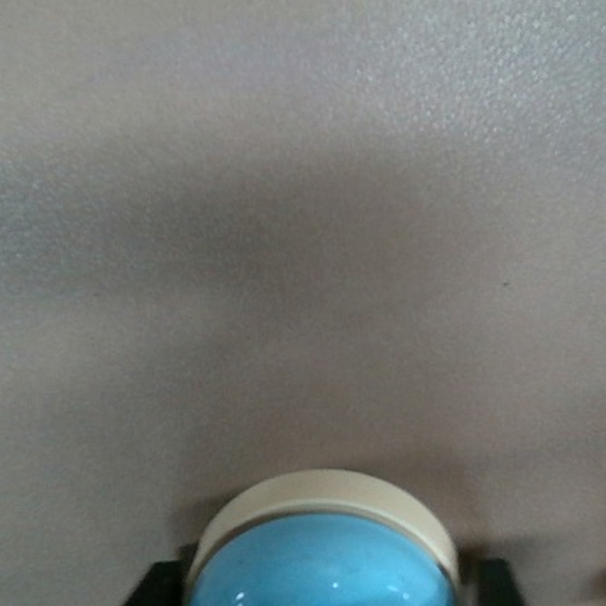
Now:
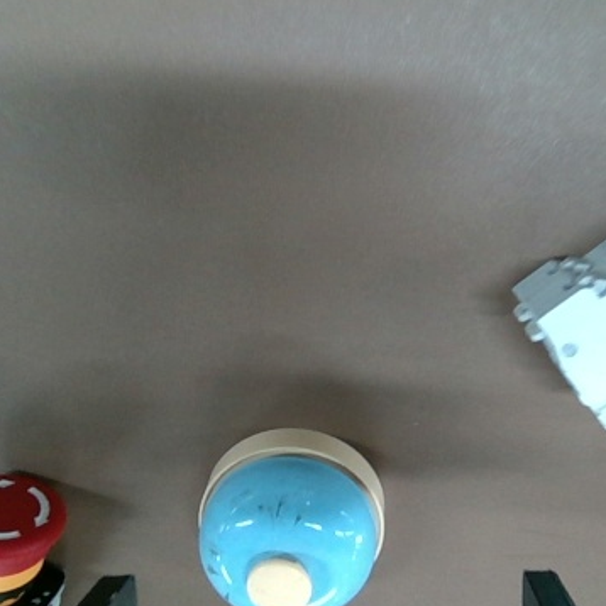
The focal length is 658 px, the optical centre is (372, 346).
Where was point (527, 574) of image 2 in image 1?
on the gripper
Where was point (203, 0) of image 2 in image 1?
out of view
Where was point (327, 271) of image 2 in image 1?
out of view
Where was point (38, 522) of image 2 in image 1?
out of view
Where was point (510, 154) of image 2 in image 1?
out of view
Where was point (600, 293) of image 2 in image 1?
out of view
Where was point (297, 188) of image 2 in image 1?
out of view
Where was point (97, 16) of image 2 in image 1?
out of view
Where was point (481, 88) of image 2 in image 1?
out of view
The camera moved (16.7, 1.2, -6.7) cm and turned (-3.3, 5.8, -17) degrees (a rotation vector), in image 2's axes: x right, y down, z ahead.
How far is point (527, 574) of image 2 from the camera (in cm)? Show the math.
Match in image 1: it moves with the camera, so can't triangulate
Depth by eye ≈ 14.5 cm
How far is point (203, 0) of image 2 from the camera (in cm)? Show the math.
Match in image 1: out of view, so can't triangulate
Depth by eye ≈ 17.9 cm
